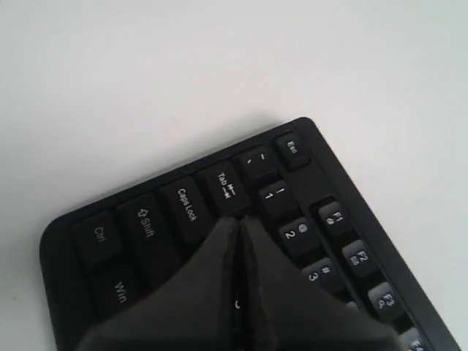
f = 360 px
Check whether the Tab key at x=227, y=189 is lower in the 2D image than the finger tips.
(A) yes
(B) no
B
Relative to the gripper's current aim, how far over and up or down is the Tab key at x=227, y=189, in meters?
Left: 0.004 meters, up: 0.004 meters
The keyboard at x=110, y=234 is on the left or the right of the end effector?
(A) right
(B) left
B
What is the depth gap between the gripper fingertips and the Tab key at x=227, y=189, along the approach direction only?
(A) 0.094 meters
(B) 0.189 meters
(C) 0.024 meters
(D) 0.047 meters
D
